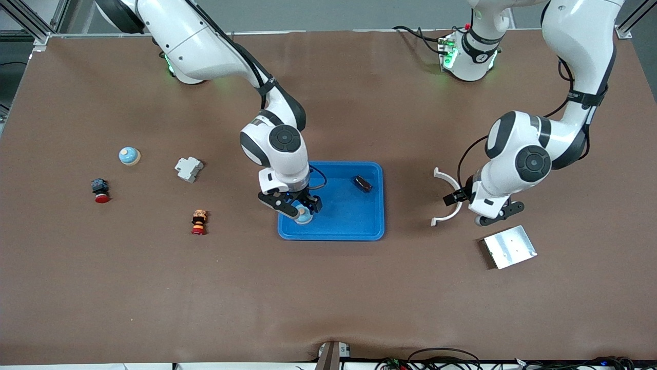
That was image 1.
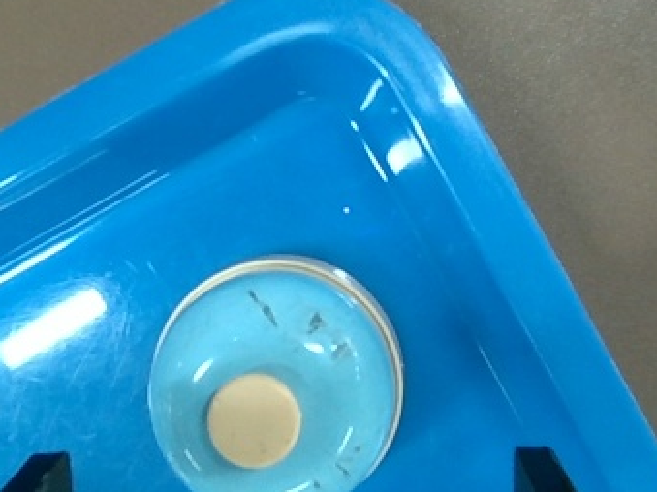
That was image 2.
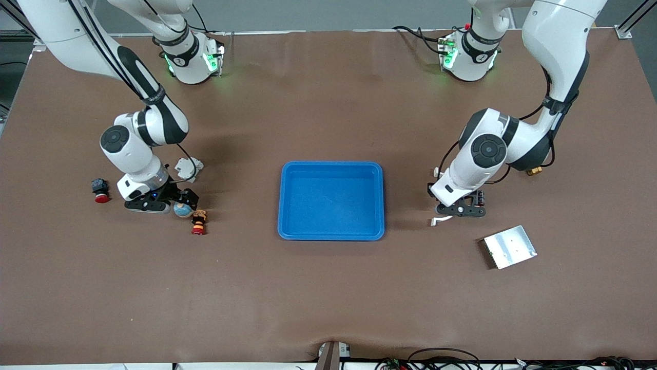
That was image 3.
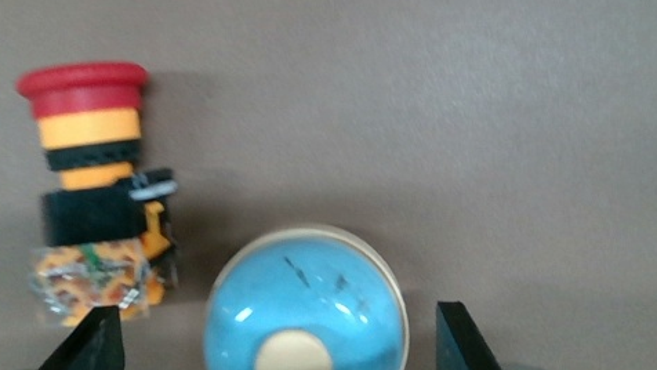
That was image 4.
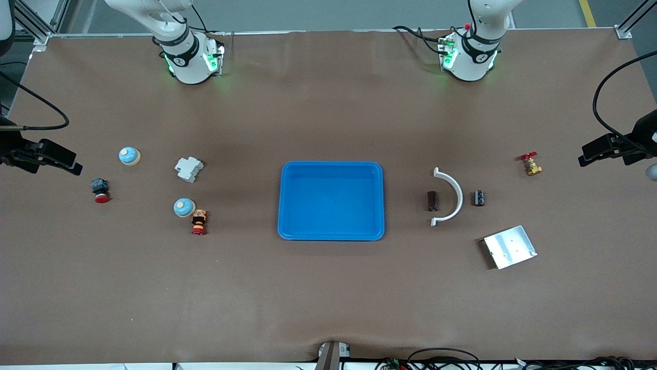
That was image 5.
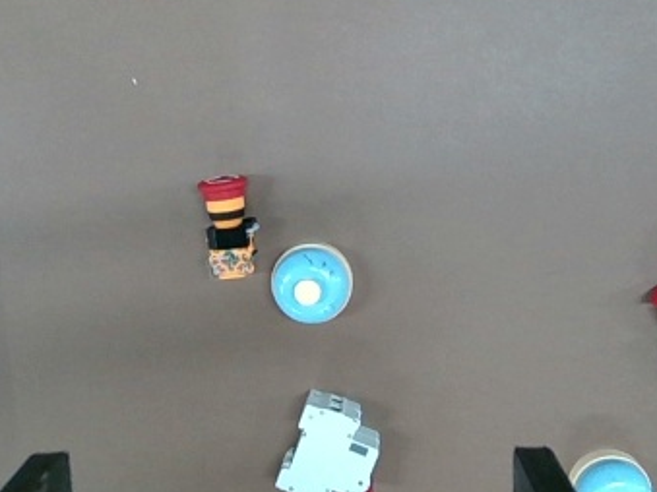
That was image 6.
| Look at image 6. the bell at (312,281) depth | 22.5in |
